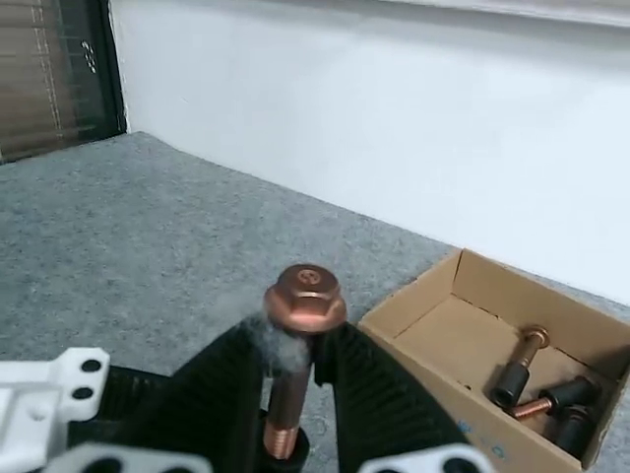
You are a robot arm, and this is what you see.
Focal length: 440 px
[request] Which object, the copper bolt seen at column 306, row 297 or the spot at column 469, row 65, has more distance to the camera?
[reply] It's the spot at column 469, row 65.
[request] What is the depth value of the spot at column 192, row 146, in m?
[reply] Close to 0.815 m.
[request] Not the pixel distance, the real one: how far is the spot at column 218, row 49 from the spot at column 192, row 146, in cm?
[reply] About 18.5 cm.
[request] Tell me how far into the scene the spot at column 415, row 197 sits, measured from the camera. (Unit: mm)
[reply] 595 mm from the camera.
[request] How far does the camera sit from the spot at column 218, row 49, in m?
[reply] It's roughly 0.707 m from the lens.
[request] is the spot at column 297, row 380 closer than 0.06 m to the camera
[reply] Nope.
